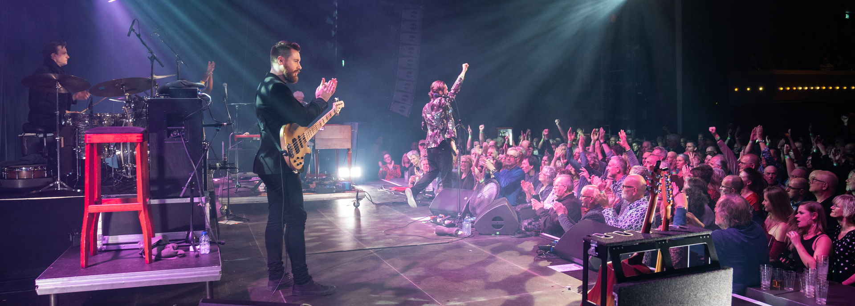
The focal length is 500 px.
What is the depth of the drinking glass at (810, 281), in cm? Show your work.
Edges: (810, 268), (810, 297)
Physical size: about 18.1 cm
Apparent size = 297 - 268 = 29 px
Distance = focal length * physical size / apparent size = 500 * 18.1 / 29 = 312.1 cm
